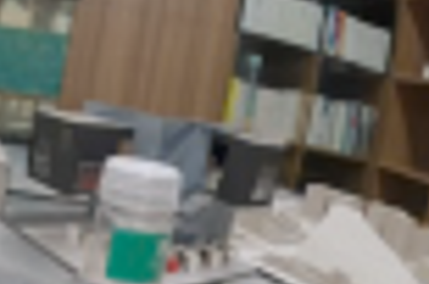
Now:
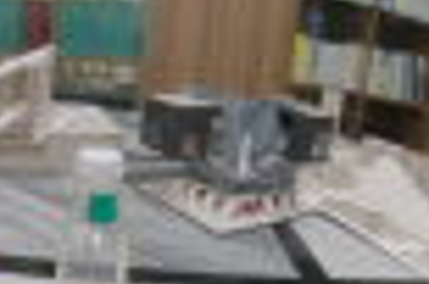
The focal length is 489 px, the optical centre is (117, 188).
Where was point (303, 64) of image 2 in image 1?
[238, 110]
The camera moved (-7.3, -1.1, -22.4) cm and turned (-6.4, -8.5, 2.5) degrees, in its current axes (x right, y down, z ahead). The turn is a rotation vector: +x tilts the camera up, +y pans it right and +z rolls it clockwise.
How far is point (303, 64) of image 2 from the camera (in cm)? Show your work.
Same point in image 1: (238, 110)
Lens distortion: too large to triangulate
Estimated depth: about 233.0 cm
